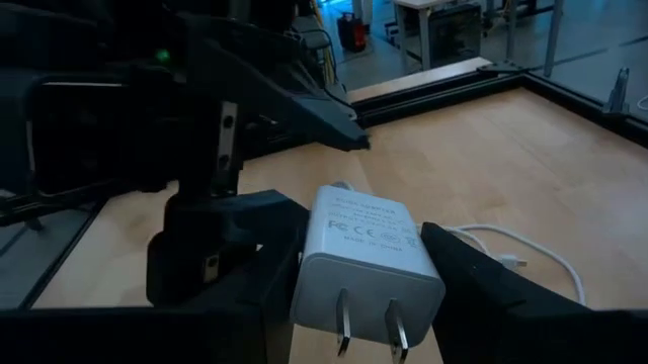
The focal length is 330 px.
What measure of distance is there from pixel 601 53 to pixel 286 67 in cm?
361.7

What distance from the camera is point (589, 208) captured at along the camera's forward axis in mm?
314

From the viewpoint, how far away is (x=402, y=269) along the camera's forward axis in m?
0.078

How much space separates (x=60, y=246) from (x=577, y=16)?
188.41 inches

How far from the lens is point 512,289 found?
0.063 metres

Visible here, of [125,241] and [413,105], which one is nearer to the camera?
[125,241]

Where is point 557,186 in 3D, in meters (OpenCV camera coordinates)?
(0.248, 0.003, 0.347)

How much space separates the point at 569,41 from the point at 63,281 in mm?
4006

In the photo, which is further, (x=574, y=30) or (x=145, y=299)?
(x=574, y=30)

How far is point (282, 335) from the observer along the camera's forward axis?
0.252 ft

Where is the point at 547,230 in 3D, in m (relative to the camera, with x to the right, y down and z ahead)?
(0.208, 0.043, 0.305)

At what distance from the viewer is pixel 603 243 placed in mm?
280

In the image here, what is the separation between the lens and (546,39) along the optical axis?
3159 millimetres

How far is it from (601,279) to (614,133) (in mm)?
241

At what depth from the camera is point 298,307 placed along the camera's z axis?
8.2 cm

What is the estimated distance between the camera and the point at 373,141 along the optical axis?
51.7cm

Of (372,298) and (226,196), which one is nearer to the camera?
(372,298)

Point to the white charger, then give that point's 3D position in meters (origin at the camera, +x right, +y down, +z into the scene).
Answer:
(367, 252), at (0.010, 0.017, 0.082)
